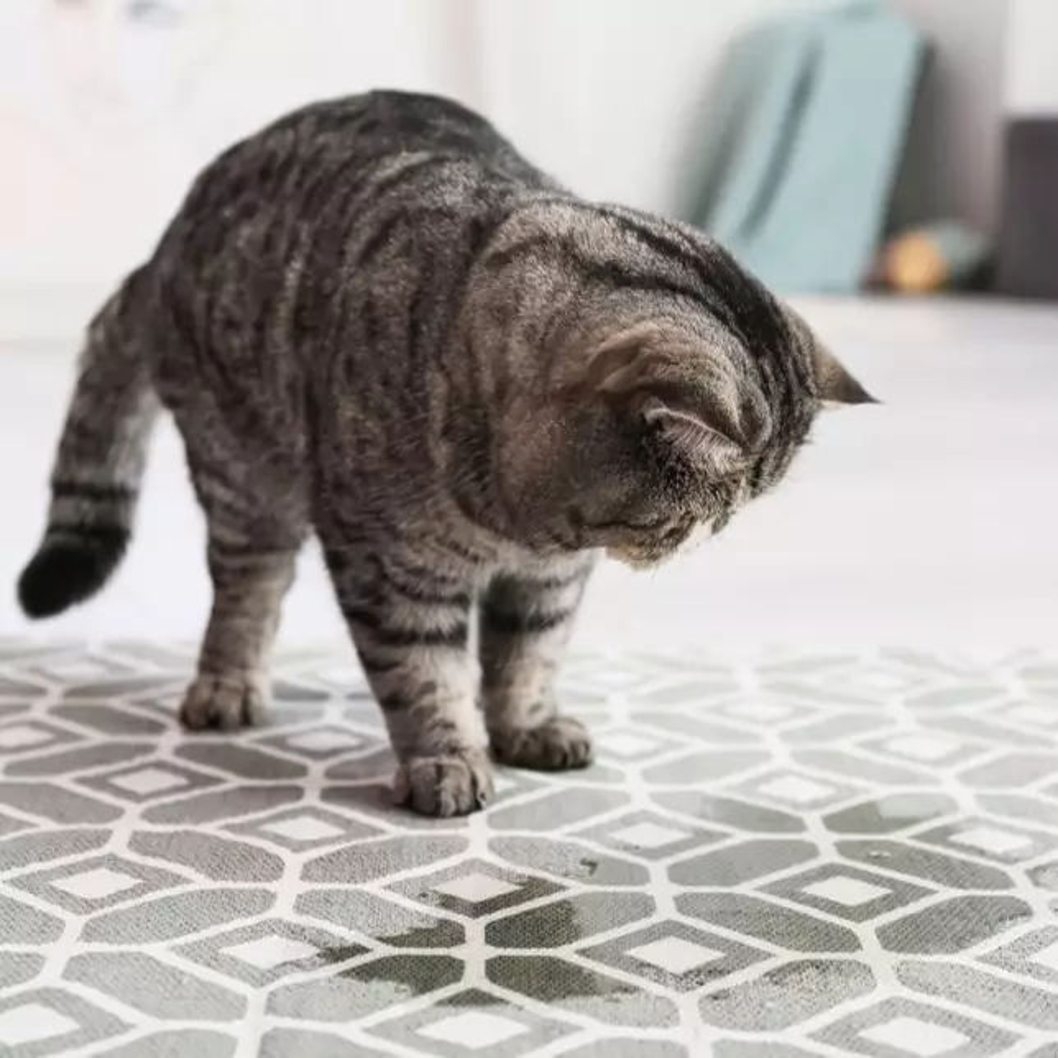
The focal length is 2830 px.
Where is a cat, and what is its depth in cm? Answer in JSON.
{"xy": [426, 414], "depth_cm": 131.5}
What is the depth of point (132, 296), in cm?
153.8
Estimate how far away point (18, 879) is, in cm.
123.8
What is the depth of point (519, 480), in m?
1.270
